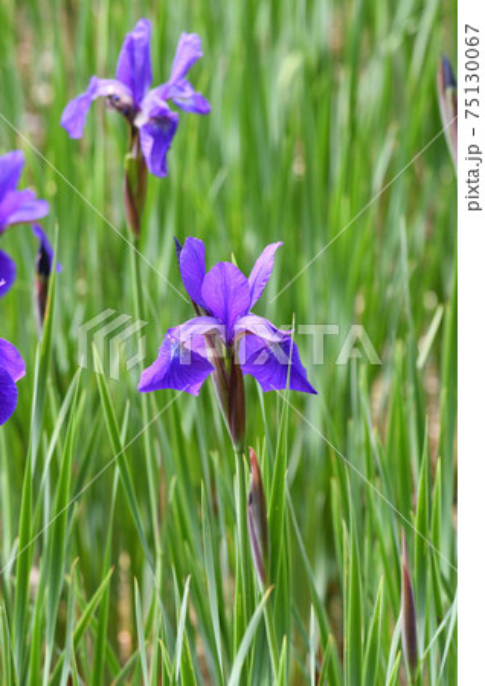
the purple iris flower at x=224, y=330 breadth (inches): 3
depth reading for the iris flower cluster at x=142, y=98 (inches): 27
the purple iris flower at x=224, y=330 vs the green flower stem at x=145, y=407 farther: green flower stem
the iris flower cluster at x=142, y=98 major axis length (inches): 3
